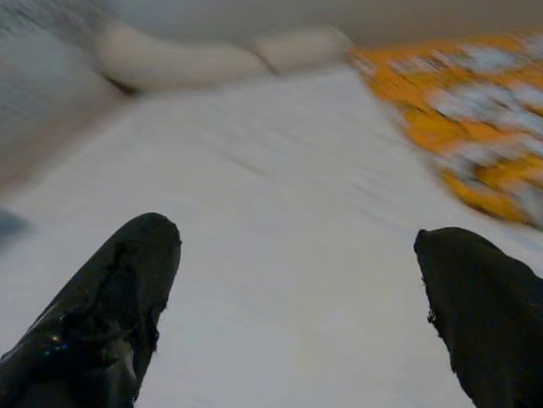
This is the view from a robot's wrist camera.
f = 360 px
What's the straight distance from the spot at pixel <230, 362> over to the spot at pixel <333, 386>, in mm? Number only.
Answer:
87
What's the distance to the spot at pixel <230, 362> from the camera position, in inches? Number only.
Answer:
12.1
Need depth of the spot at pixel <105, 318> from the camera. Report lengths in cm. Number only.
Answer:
6.3
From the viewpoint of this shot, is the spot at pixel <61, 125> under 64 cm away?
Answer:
No.
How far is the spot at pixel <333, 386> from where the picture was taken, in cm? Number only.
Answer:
27.9
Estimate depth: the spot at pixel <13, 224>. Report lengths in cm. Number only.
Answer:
51.8
